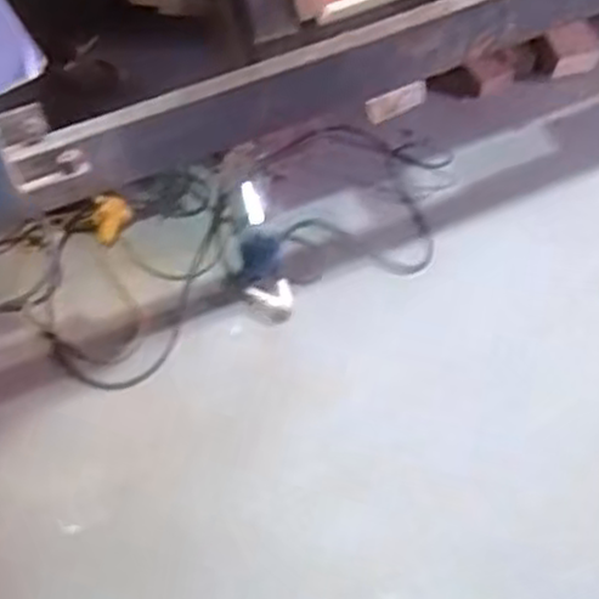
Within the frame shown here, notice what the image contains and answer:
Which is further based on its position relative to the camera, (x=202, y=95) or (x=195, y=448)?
(x=195, y=448)

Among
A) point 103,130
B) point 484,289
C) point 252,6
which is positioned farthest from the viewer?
point 484,289

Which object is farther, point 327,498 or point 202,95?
point 327,498

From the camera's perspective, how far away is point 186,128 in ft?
4.013

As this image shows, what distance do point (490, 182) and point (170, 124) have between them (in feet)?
2.434

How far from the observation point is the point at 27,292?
153.9 cm

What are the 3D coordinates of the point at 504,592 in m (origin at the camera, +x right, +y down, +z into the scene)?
(0.292, 0.412, 1.301)

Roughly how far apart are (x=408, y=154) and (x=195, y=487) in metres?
0.714

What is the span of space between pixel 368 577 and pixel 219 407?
34.5 centimetres

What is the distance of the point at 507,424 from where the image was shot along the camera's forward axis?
1400 mm

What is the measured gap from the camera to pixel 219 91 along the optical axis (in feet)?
4.106

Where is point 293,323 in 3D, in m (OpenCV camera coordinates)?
(-0.011, 0.039, 1.482)

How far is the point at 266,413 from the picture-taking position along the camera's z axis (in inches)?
56.38

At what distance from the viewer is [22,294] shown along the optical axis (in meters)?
1.541

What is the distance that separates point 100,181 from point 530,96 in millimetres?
938

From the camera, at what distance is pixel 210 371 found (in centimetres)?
146.3

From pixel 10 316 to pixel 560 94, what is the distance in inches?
45.28

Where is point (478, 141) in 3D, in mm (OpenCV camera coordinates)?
(356, -316, 1689)

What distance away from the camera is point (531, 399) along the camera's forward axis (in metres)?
1.411

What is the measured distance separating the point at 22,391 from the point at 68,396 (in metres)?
0.079

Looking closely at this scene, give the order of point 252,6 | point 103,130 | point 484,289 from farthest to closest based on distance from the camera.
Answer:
point 484,289, point 252,6, point 103,130

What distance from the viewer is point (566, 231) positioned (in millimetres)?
1512

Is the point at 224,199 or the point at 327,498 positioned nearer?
the point at 327,498
